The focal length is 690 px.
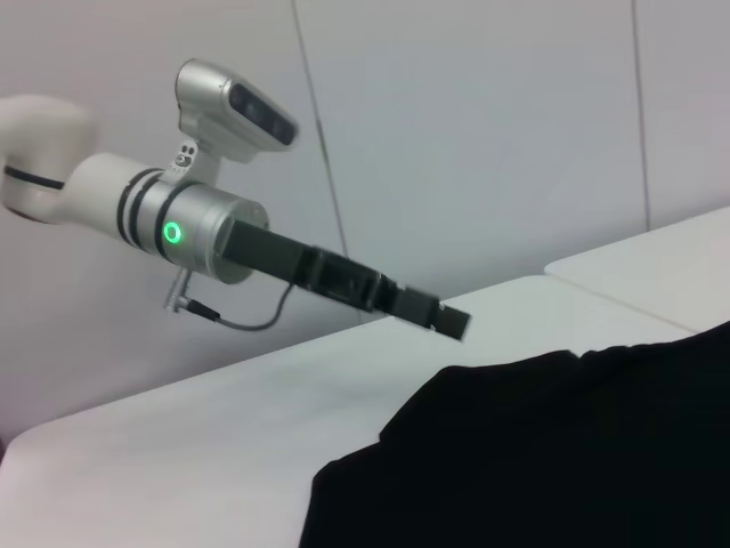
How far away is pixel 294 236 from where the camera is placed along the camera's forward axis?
2.618 feet

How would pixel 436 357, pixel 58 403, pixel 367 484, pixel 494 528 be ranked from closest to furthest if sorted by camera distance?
pixel 494 528 → pixel 367 484 → pixel 436 357 → pixel 58 403

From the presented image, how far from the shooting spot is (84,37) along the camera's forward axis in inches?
26.92

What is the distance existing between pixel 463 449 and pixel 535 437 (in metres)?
0.050

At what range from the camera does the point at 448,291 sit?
2.831 feet

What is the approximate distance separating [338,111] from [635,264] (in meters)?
0.376

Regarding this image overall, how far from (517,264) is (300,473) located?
1.518 feet

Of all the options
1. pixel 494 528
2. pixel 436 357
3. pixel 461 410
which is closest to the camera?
pixel 494 528

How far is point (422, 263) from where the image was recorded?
33.32 inches

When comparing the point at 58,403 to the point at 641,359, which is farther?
the point at 58,403

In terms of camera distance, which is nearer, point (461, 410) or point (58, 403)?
point (461, 410)

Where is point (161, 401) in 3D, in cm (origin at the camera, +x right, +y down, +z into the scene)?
(-20.8, 12.4, 68.9)

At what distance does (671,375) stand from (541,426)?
11.4 cm

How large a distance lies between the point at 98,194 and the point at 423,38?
438 millimetres

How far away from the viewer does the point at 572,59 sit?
32.10 inches

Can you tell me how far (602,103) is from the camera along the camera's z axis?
84.1 centimetres

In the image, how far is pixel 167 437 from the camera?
0.613 m

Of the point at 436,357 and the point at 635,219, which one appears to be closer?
the point at 436,357

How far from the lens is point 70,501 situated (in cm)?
54.0

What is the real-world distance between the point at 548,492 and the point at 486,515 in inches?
1.61

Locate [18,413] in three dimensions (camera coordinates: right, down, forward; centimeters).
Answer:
(-37.3, 14.6, 73.9)

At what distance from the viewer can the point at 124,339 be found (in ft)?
2.478

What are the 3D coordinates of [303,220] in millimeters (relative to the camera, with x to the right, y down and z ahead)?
(-78, -64, 795)
